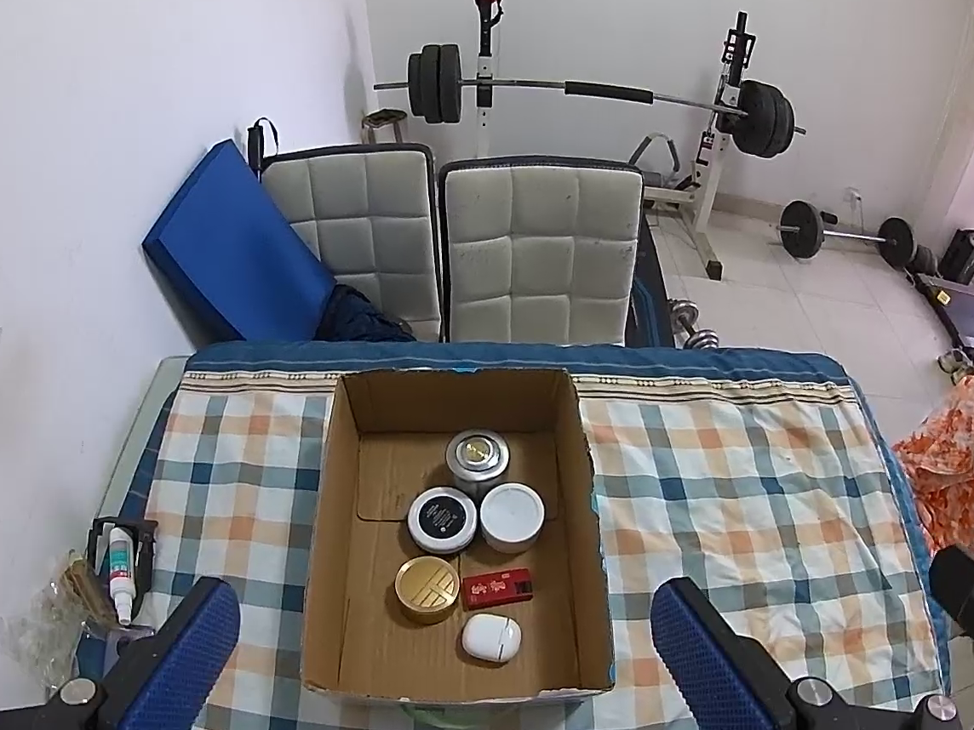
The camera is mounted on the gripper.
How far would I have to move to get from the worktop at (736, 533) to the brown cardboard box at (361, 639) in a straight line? about 44.0cm
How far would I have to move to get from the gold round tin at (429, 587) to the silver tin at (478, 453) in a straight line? about 14.9cm
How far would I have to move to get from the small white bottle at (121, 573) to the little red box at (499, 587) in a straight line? about 43.8cm
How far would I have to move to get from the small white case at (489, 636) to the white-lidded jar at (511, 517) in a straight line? about 12.5cm
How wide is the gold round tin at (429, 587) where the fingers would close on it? about 6.6cm
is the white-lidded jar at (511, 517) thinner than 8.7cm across yes
